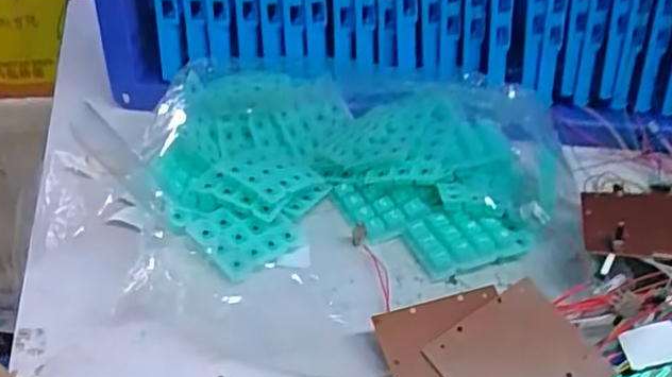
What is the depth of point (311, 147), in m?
0.41
